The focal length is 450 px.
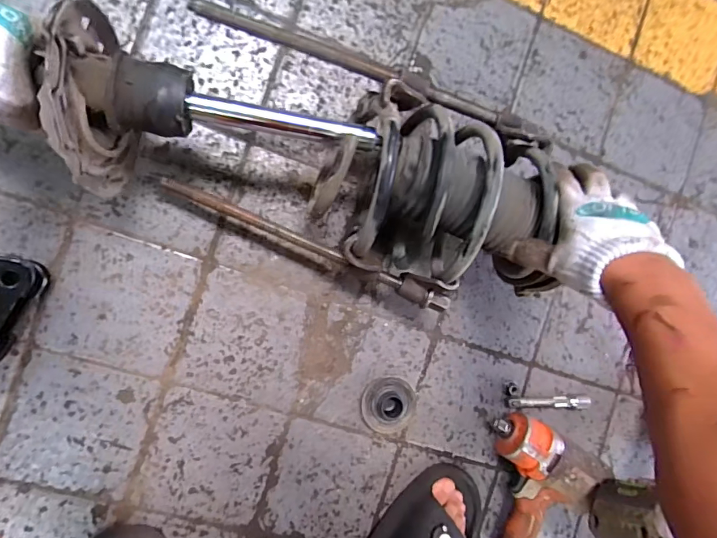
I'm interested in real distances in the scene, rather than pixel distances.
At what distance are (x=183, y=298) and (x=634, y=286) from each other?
1.531 feet

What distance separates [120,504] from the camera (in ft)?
1.736

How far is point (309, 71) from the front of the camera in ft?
1.845

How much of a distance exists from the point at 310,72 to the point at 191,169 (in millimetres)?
193

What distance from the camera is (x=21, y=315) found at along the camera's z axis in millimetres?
498

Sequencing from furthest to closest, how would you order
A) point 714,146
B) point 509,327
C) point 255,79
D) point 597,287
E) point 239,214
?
point 714,146
point 509,327
point 255,79
point 239,214
point 597,287

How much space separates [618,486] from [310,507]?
0.380 metres

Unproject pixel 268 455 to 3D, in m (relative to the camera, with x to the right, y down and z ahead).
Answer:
(-0.113, 0.234, 0.560)

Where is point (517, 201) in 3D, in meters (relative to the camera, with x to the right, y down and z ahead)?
(0.167, -0.071, 0.467)

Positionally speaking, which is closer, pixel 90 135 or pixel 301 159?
pixel 90 135

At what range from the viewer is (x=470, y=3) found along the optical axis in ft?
2.019

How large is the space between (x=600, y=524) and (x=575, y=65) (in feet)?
2.018

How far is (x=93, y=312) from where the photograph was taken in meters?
0.516

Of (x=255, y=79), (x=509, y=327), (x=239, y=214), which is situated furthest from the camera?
(x=509, y=327)

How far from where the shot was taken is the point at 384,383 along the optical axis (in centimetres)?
57.3

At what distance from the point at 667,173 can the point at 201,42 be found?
0.708 meters

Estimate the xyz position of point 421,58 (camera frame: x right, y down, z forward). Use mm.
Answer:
(84, -282, 595)

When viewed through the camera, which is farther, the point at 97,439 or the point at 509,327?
the point at 509,327

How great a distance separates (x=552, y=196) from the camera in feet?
1.486

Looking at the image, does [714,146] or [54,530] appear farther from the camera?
[714,146]

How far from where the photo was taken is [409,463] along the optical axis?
0.596 meters

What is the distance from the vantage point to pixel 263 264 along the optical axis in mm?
553

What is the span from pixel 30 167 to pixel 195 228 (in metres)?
0.185
